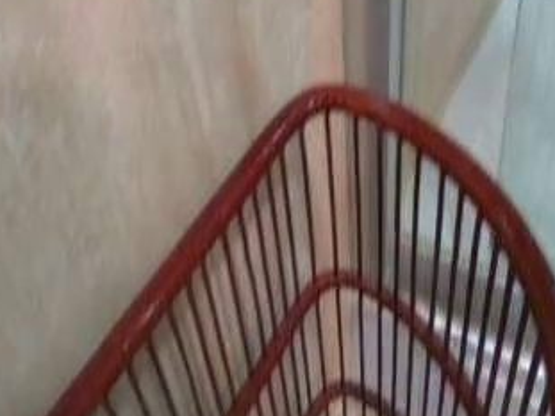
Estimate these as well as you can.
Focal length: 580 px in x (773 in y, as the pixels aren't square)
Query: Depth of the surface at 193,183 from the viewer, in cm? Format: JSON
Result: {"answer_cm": 35.6}
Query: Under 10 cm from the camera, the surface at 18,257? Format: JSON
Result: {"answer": false}
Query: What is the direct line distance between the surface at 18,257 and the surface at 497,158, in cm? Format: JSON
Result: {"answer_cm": 40.3}
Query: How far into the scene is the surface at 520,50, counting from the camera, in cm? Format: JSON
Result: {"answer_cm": 49.5}
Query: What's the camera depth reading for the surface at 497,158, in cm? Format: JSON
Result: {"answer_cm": 51.6}
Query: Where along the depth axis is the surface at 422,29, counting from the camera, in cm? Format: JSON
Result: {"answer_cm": 48.1}
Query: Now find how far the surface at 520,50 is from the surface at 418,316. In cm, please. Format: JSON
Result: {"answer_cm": 19.3}
